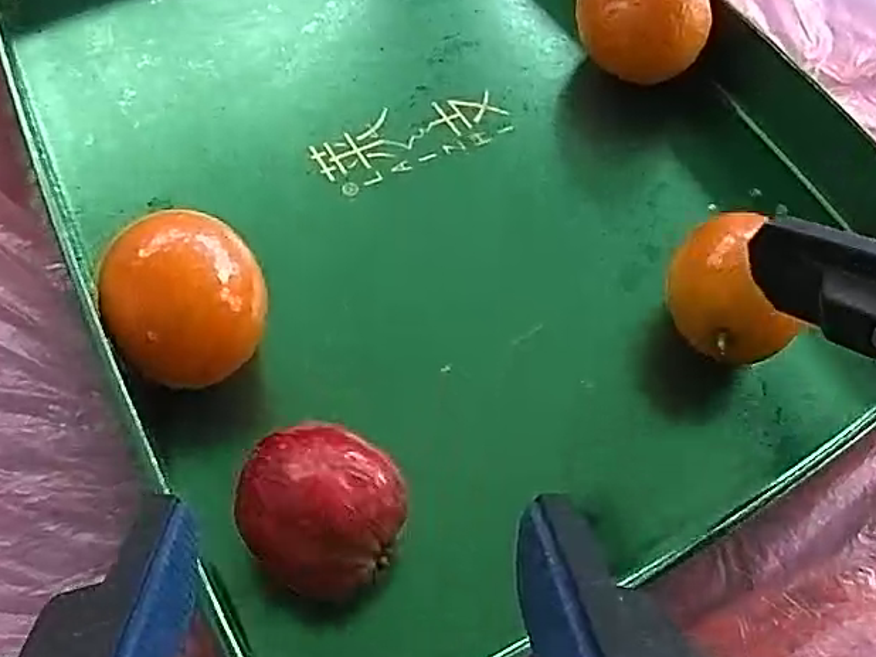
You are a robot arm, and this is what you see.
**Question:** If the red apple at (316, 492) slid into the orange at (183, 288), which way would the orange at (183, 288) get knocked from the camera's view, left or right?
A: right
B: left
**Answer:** B

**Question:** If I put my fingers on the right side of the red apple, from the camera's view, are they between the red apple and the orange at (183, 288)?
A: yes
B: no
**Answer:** B

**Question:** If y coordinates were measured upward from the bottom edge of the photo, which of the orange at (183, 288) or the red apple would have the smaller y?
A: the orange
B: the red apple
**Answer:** B

